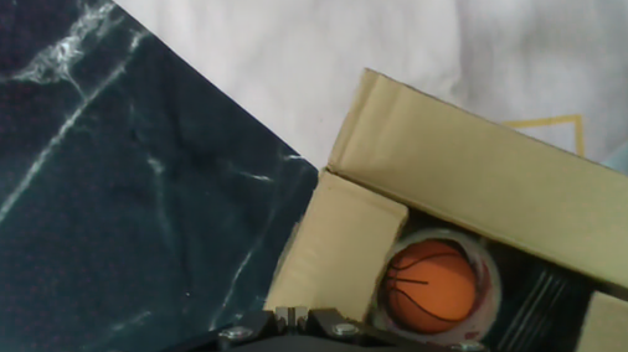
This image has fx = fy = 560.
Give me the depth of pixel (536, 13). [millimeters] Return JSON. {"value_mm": 418}
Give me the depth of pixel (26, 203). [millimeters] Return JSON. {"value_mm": 423}
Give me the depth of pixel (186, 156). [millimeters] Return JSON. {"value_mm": 421}
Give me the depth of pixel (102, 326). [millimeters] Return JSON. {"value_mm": 423}
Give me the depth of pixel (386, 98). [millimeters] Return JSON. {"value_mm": 262}
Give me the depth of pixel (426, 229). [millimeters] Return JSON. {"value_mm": 353}
